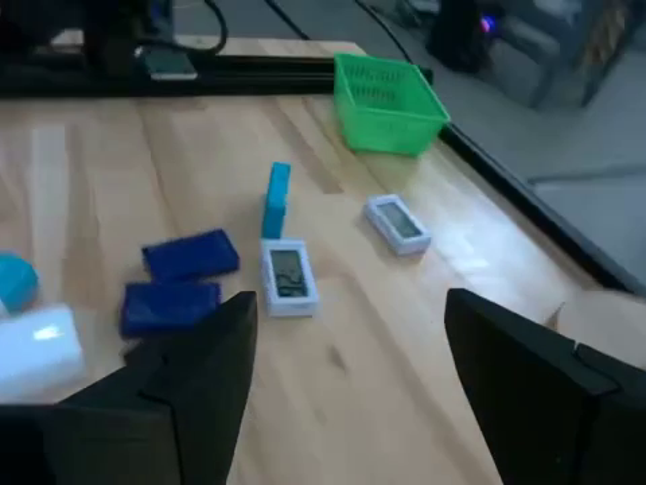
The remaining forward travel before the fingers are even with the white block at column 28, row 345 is 0.097 metres.
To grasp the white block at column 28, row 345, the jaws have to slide left.
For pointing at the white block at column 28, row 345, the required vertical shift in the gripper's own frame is down.
